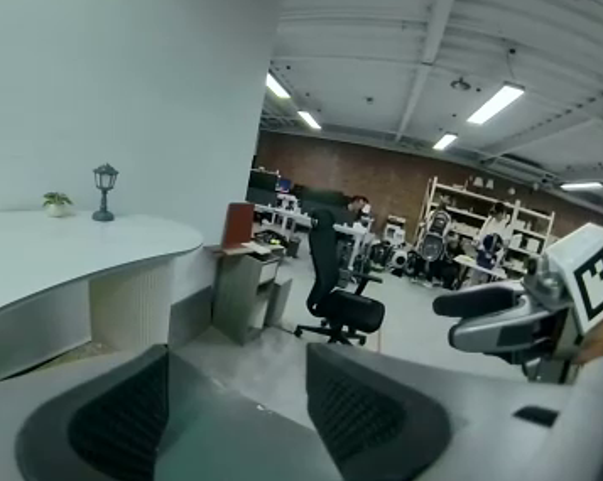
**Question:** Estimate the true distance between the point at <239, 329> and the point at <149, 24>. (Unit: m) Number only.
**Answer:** 2.007

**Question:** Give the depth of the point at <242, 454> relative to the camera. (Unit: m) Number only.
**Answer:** 0.824

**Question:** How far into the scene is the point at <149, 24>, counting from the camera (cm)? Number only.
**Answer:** 73.8

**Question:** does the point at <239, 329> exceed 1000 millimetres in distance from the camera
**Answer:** yes

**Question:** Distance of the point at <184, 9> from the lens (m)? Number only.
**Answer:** 0.875

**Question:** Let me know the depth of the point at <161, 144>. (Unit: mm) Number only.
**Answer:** 1055

